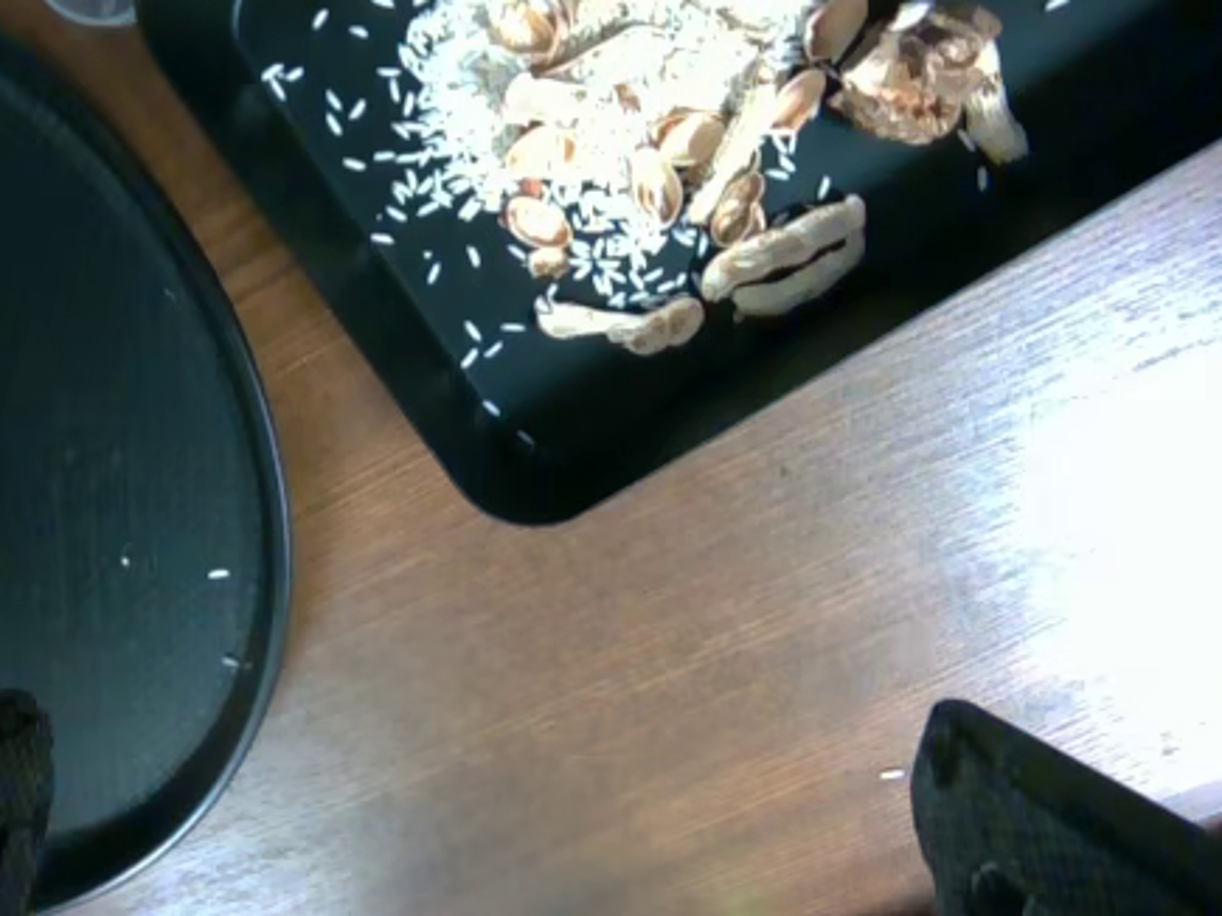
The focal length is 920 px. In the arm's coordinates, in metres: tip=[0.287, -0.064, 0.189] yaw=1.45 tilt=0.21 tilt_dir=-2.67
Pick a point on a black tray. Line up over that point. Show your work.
Black tray: pixel (1220, 15)
Where the gripper would land: (557, 367)
Offset right in the picture ≈ 0.168 m
Offset up in the picture ≈ 0.099 m
Picture right, in the arm's axes = (cos(yaw), sin(yaw)) = (cos(1.45), sin(1.45)) = (0.121, 0.993)
Picture up, in the arm's axes = (-sin(yaw), cos(yaw)) = (-0.993, 0.121)
Move = offset right × picture right + offset up × picture up = 0.168 × (0.121, 0.993) + 0.099 × (-0.993, 0.121) = (-0.078, 0.179) m
Goal = tip + move = (0.287, -0.064) + (-0.078, 0.179) = (0.209, 0.115) m
Distance to move = √((-0.078)² + 0.179²) = 0.195 m
Lined up before moving (within 0.02 m)? 0.195 ≥ 0.02, so no
